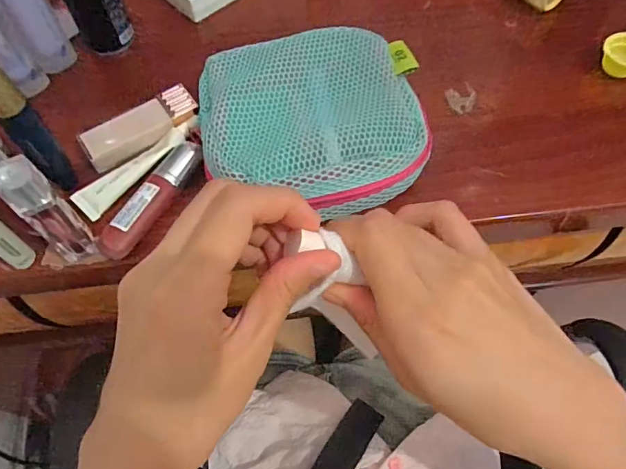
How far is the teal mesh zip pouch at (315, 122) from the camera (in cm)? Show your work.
Endpoints: (198, 122), (427, 122)
Actual size ≈ 15.8 cm
Size in the image = 427 − 198 = 229 px
Focal length ≈ 460 px
Depth = focal length × actual size ÷ size in the image = 460 × 15.8 ÷ 229 = 31.7 cm
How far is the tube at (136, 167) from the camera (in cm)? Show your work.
Endpoints: (84, 214), (192, 116)
Actual size ≈ 10.9 cm
Size in the image = √((192 − 84)² + (214 − 116)²) = 146 px
Depth = focal length × actual size ÷ size in the image = 460 × 10.9 ÷ 146 = 34.3 cm
